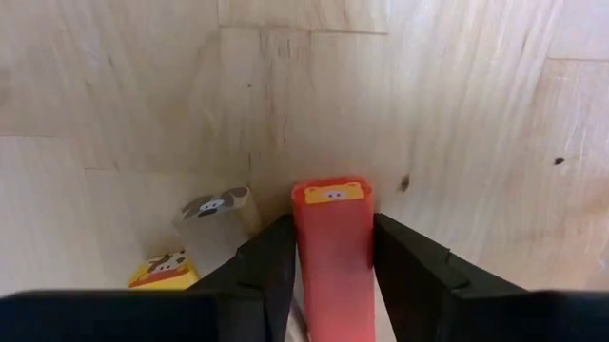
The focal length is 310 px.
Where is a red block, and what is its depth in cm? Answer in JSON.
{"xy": [333, 249], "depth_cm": 9.1}
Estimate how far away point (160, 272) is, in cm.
10.1
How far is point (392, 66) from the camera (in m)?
0.086
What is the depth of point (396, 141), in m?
0.094
